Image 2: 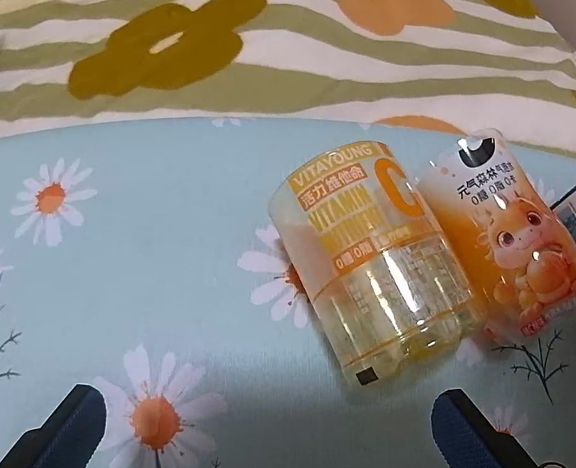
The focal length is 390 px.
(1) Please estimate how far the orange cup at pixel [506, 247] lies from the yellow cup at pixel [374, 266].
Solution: 6 centimetres
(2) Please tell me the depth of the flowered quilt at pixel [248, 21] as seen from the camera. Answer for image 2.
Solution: It's roughly 50 centimetres from the lens.
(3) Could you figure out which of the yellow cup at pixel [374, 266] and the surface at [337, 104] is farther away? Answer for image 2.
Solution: The surface at [337, 104] lies farther out.
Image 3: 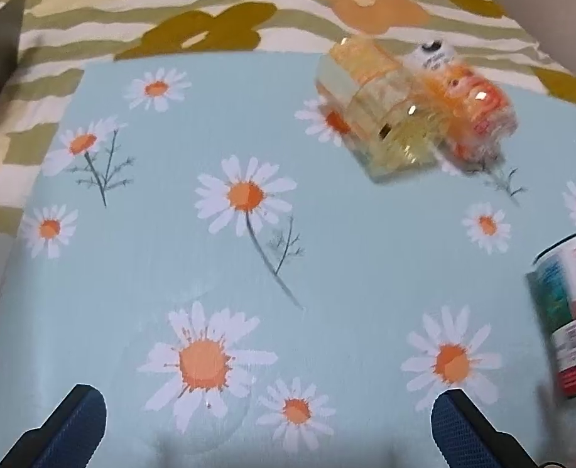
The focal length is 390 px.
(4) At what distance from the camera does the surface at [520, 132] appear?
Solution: I'd say 30 centimetres.
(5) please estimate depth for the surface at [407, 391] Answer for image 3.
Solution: Its depth is about 18 centimetres.
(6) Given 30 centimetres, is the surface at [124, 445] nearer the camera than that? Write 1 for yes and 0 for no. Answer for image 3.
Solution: 1
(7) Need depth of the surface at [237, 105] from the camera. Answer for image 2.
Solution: Roughly 43 centimetres.
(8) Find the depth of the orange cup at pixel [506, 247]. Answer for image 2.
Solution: About 14 centimetres from the camera.
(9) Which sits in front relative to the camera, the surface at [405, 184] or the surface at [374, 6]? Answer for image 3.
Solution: It's the surface at [405, 184].
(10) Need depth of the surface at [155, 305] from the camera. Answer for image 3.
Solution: I'd say 19 centimetres.
